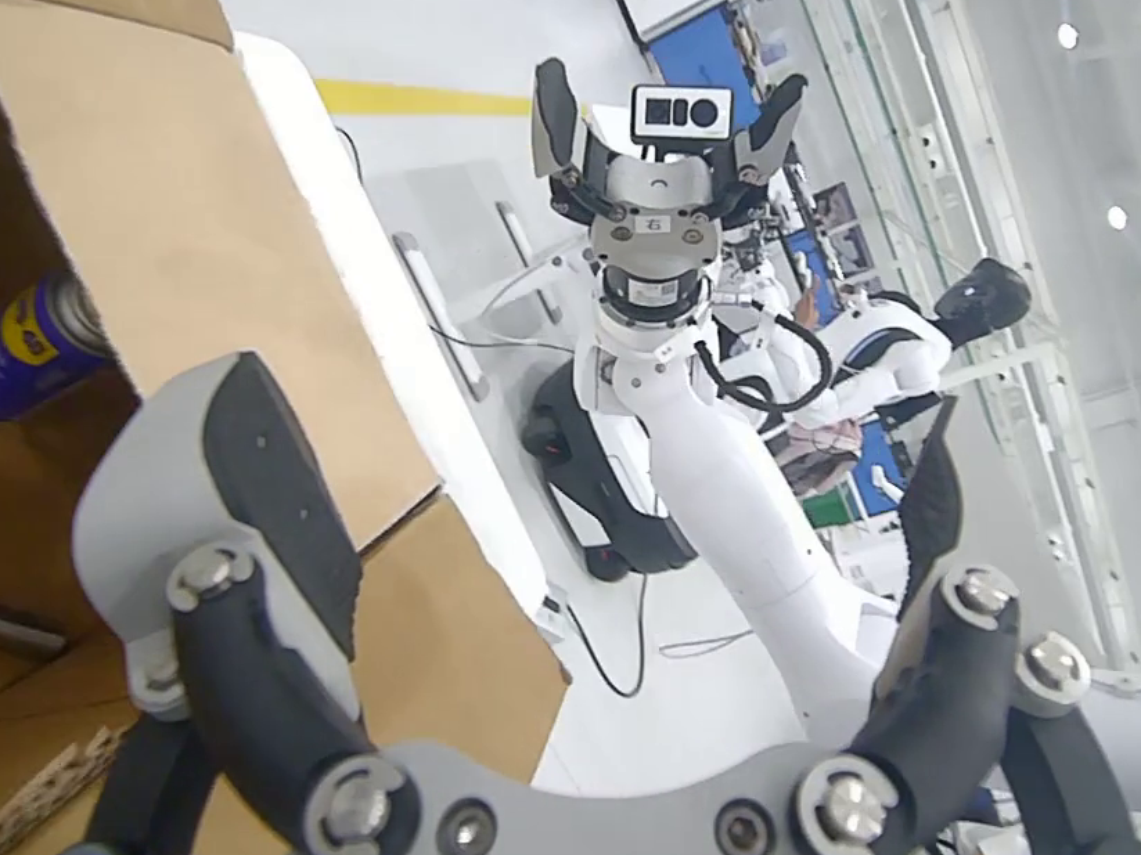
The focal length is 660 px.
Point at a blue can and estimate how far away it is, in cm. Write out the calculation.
Pixel: (20, 335)
Edges: (0, 311), (49, 400)
Apparent size = sqrt((49 - 0)^2 + (400 - 311)^2) = 102 px
Real size: about 4.1 cm
Distance = focal length * real size / apparent size = 660 * 4.1 / 102 = 26.5 cm
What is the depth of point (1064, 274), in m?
7.541
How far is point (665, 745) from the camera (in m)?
2.178
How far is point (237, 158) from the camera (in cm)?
28.6
